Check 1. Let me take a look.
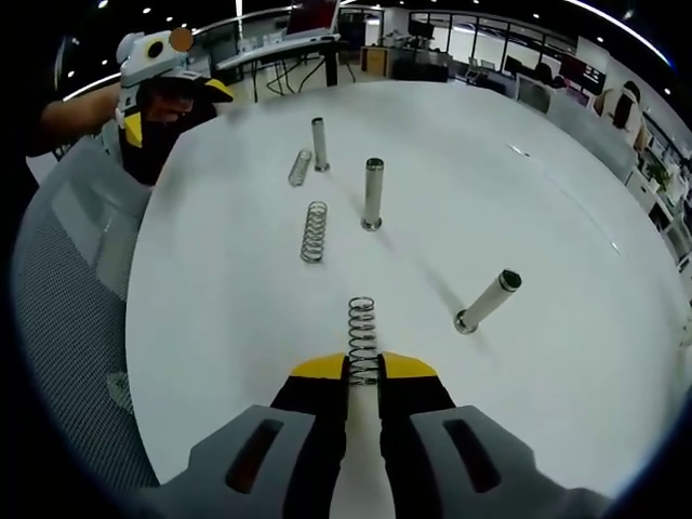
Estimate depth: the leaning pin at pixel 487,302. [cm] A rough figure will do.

10

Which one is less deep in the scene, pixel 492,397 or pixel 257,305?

pixel 492,397

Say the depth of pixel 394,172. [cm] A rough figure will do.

23

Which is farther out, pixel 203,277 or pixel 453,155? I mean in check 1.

pixel 453,155

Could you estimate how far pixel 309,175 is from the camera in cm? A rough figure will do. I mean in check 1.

23

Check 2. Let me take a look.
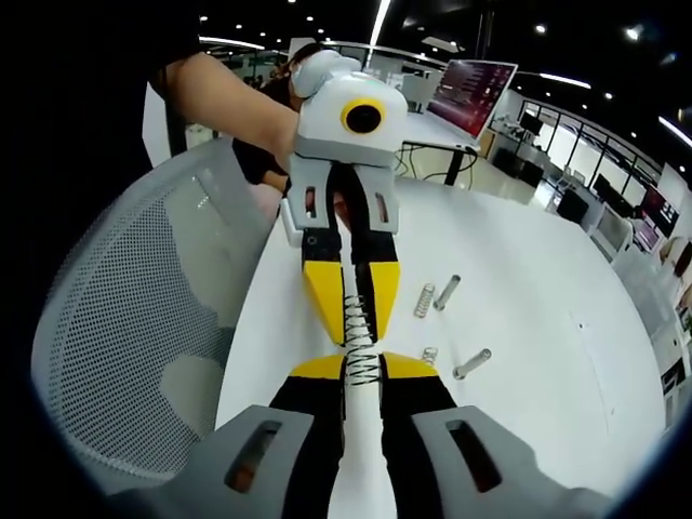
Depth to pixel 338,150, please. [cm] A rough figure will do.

15

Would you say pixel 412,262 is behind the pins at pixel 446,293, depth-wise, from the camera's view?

Yep

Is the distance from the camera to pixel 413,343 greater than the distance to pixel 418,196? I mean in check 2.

Nope

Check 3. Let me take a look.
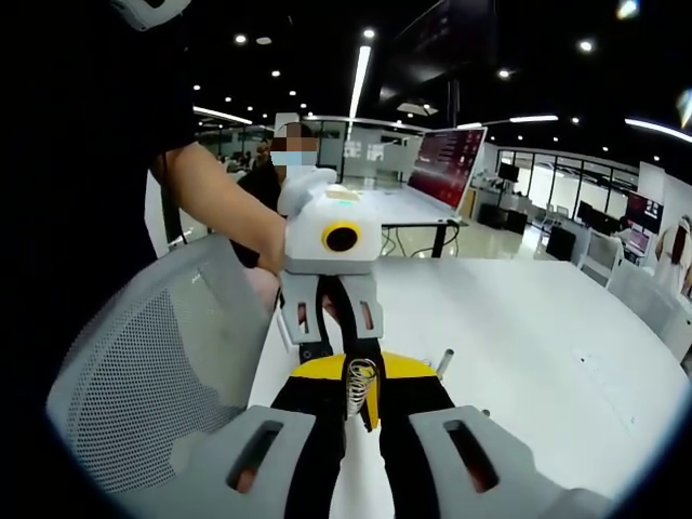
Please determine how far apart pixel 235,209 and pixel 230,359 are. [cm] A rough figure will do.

20

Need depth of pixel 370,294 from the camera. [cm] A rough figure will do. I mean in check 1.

15

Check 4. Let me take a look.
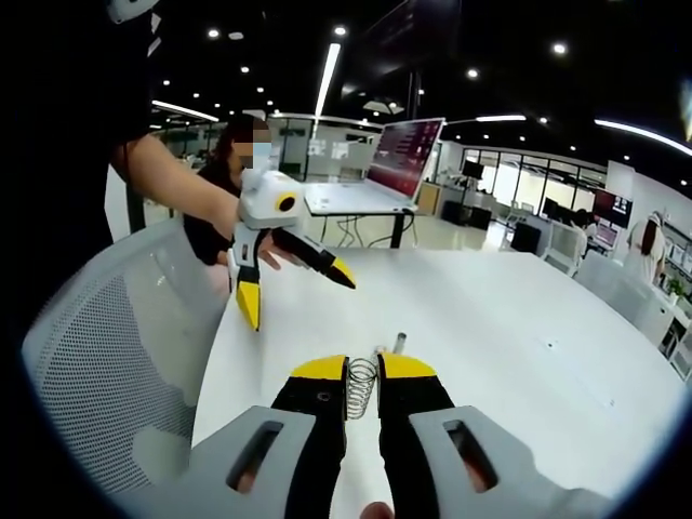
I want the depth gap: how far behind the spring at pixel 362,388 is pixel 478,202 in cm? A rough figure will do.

467

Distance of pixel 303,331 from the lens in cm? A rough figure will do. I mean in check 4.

33

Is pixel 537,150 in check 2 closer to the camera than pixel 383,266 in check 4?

Nope

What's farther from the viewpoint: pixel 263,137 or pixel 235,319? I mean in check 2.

pixel 235,319

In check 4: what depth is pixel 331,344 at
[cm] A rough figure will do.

31

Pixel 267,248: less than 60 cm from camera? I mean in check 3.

Yep

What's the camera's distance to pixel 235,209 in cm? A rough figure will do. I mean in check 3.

25

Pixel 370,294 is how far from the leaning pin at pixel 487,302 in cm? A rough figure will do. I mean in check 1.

7

